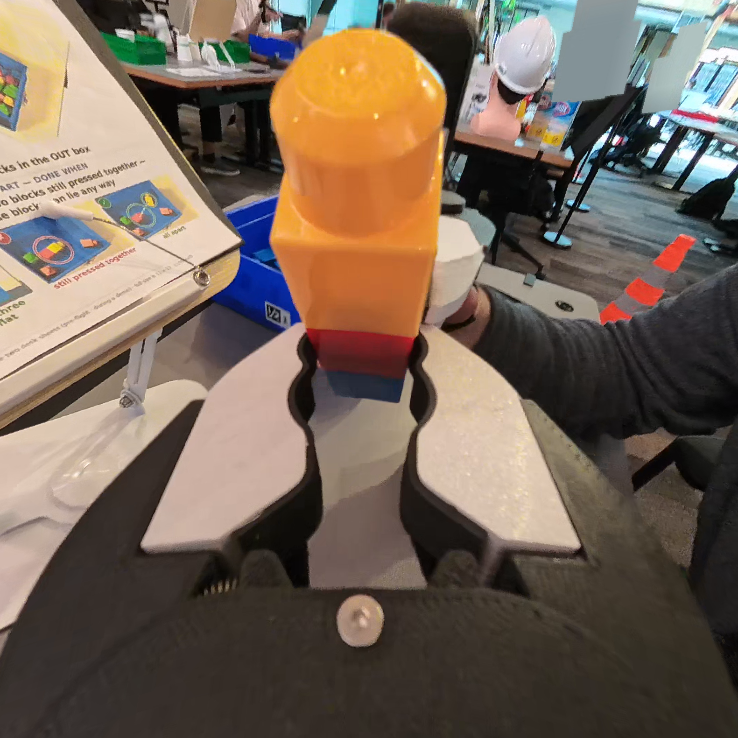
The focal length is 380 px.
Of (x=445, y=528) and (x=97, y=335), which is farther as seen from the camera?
(x=97, y=335)

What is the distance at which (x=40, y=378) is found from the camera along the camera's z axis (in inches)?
7.31

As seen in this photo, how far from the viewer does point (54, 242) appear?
21.7cm

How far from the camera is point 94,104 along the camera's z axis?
9.80 inches

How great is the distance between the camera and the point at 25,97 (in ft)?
0.724

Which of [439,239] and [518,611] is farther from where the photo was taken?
[439,239]

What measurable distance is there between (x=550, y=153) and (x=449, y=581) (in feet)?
5.987

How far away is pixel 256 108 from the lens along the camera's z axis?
9.136 feet

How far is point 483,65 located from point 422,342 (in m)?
2.008

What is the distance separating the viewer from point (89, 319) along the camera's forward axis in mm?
211

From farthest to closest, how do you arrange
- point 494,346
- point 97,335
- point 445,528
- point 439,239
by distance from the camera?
point 494,346
point 97,335
point 439,239
point 445,528

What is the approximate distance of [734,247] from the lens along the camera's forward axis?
3.367 m

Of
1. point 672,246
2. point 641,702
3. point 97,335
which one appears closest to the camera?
point 641,702

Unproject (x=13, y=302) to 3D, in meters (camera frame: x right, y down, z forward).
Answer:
(-0.186, -0.036, 0.193)

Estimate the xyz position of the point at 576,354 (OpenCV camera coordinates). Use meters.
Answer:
(0.211, -0.016, 0.384)

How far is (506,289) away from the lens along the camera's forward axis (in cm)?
69.2

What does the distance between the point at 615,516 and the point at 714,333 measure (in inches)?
15.16

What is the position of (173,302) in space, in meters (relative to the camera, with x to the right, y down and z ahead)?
(-0.130, -0.045, 0.247)

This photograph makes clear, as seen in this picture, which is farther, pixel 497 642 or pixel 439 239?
pixel 439 239

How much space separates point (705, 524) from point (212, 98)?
2626mm

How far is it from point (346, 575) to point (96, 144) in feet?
1.190

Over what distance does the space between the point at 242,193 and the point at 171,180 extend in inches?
106.66

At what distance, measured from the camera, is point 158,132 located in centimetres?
28.4
